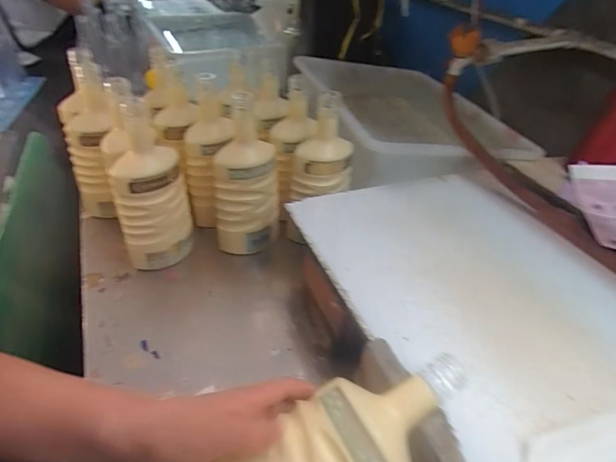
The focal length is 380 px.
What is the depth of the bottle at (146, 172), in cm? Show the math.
Edge pixels: (126, 96), (170, 266)
Actual size ≈ 25.3 cm
Apparent size = √((170 - 126)² + (266 - 96)²) = 176 px
Distance from the camera = focal length × actual size / apparent size = 380 × 25.3 / 176 = 54.6 cm
